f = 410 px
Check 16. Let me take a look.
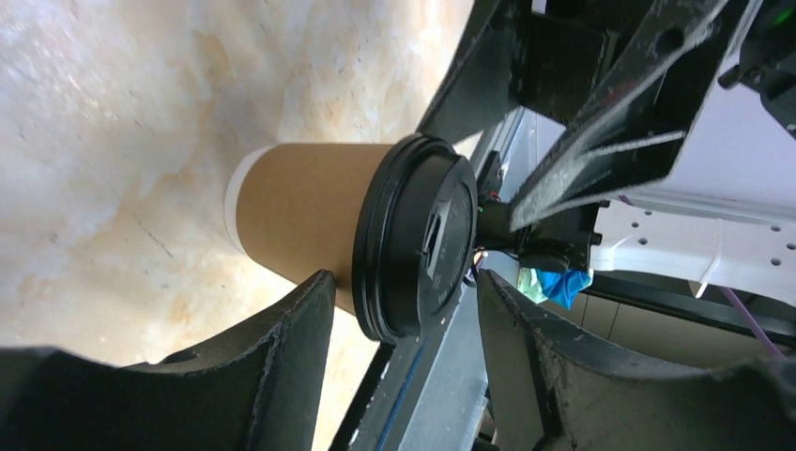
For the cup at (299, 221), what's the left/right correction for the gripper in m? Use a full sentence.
To be in line with the cup at (299, 221), the fingertips should slide 0.041 metres to the left.
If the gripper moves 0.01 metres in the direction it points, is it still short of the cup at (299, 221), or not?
Yes.
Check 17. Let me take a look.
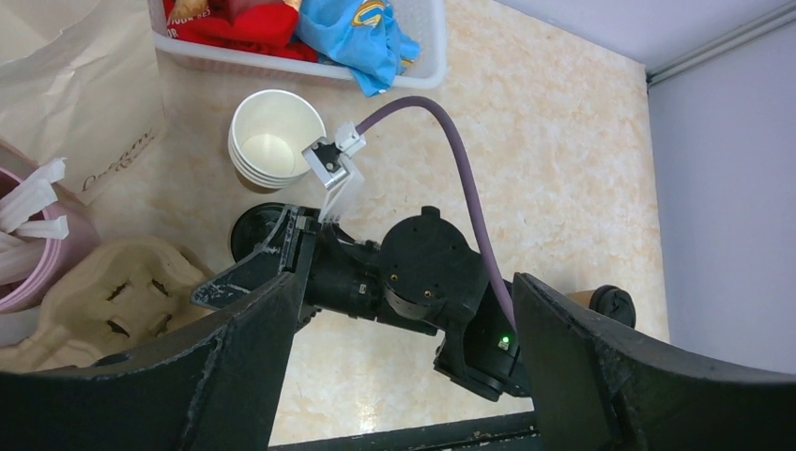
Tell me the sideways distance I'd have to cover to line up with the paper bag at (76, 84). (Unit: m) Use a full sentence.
Laterally, the paper bag at (76, 84) lies away from the gripper tips by 0.211 metres to the left.
